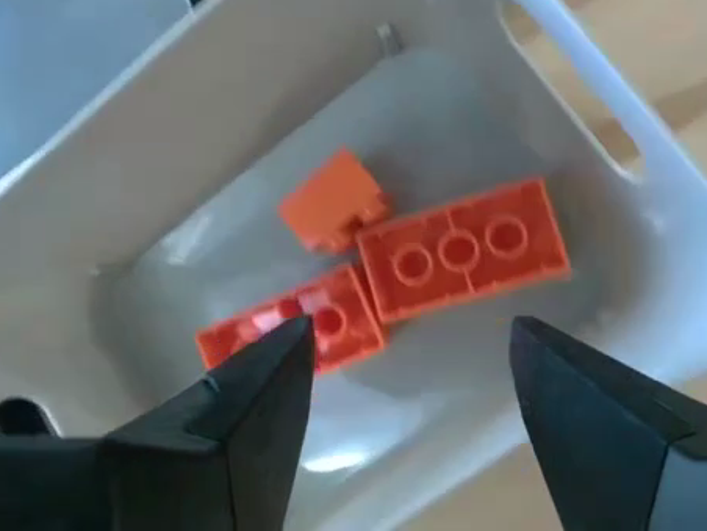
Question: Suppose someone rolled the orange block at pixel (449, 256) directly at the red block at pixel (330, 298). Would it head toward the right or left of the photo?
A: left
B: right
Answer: A

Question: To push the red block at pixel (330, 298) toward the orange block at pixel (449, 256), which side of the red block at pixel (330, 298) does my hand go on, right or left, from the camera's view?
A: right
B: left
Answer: B

